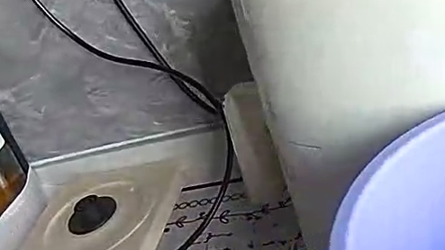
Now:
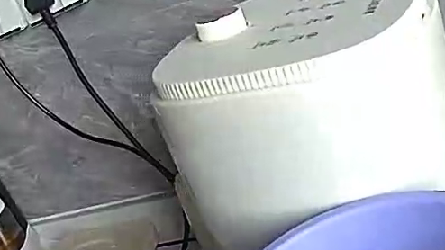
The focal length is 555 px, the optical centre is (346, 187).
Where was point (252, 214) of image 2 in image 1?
[357, 112]
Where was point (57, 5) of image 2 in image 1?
out of view
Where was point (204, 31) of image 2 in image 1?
out of view
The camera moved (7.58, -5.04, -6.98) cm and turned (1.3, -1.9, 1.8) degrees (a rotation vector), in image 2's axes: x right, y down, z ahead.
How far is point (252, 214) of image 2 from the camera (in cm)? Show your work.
Same point in image 1: (357, 112)
Lens distortion: small
Corrected for the turn = (357, 112) rotated by (-1.3, 1.9, -1.8) degrees = (373, 124)
Shift in x = 373 - 252 = 121 px
Pixels from centre = 373 - 346 = 27 px
Depth = (focal length * move right - pixels from centre * move ahead) / shift = (555 * 7.58 - 27 * (-6.98)) / 121 = (4206.9 - (-188.46)) / 121 = 4395.36 / 121 = 36.3 cm
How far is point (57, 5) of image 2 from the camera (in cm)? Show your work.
Same point in image 1: out of view, so can't triangulate
Depth by eye ≈ 50.3 cm
